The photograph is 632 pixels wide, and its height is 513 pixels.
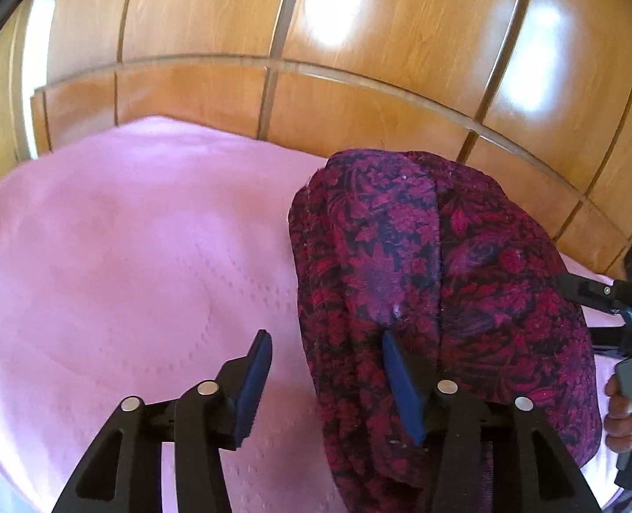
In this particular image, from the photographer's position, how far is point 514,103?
380 millimetres

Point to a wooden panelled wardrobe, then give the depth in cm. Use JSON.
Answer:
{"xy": [371, 65], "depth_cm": 40.6}

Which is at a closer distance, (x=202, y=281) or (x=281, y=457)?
(x=281, y=457)

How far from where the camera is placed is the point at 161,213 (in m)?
0.268

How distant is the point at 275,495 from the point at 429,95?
604mm

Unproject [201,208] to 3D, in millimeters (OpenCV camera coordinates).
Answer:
(-130, -56, 288)

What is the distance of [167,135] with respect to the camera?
17.01 inches

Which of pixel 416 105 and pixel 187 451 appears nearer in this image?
pixel 187 451

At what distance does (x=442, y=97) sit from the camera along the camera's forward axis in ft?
1.387

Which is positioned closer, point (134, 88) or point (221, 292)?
point (221, 292)

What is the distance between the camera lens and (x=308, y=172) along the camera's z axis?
40.1cm

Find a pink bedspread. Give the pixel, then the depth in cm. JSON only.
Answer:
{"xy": [129, 249], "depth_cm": 22.2}

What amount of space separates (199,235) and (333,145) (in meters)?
0.381

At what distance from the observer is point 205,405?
6.6 centimetres

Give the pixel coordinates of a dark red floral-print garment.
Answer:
[437,262]

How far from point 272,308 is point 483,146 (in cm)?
54.4

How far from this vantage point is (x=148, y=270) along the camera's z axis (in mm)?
211

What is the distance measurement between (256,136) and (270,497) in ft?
1.942

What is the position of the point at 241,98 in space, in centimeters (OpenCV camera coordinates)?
(-15.8, -33.0, 48.0)

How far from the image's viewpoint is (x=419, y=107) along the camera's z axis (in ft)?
1.472
